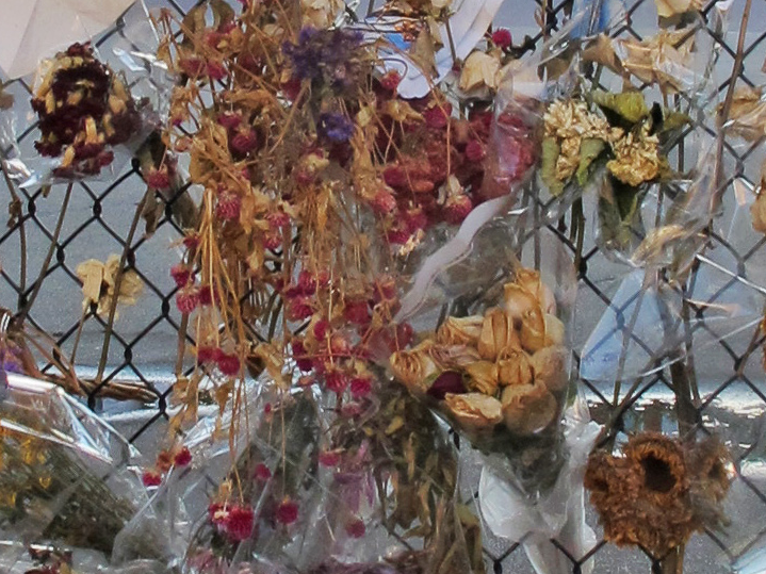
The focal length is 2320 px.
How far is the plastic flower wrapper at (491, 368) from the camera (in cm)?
221.1
